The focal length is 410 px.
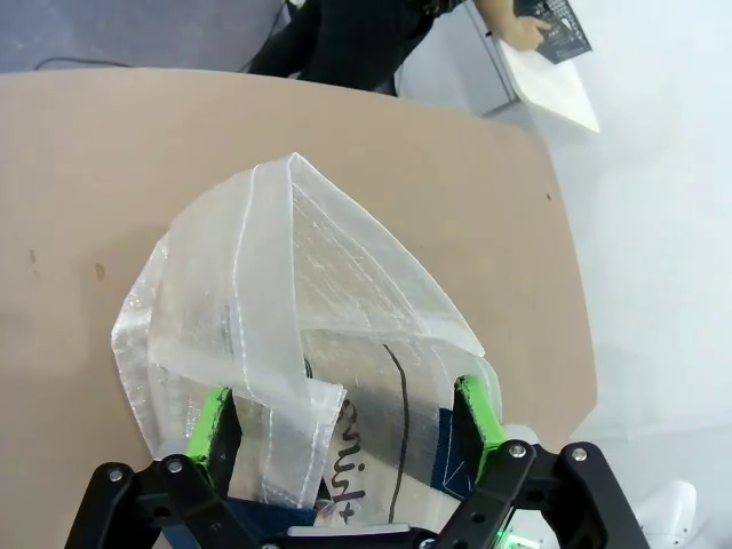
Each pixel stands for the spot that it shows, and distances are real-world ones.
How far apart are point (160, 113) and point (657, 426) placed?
1605mm

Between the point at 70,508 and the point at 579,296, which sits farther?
the point at 579,296

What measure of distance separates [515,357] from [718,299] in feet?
3.11

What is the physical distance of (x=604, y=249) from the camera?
4.193 feet

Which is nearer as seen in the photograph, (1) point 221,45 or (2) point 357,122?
(2) point 357,122

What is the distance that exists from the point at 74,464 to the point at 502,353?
1.786 feet

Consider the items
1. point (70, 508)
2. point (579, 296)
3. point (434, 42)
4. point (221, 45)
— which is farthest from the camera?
point (434, 42)

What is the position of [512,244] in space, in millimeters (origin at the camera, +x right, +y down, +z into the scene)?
(228, -84, 649)

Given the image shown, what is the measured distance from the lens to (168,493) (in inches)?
3.32

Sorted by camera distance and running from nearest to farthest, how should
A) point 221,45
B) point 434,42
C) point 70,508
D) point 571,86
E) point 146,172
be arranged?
point 70,508
point 146,172
point 571,86
point 221,45
point 434,42

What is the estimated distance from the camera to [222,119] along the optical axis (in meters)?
0.36

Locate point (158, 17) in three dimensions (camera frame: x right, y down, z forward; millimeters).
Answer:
(-831, -1068, 1181)

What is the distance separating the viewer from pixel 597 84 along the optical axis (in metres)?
1.17

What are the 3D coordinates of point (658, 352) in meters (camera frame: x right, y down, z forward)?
(0.961, 0.195, 1.162)

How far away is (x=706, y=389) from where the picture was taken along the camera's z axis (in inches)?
40.48

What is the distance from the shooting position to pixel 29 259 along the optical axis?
0.789 ft

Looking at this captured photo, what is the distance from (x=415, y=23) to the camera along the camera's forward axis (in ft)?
2.40

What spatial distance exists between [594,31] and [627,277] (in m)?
0.90

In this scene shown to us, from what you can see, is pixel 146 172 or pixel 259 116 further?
pixel 259 116

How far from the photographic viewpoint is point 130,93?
30.5 cm

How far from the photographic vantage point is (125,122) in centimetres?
30.1

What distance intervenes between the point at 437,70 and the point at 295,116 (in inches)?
61.40

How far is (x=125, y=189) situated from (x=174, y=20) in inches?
57.52
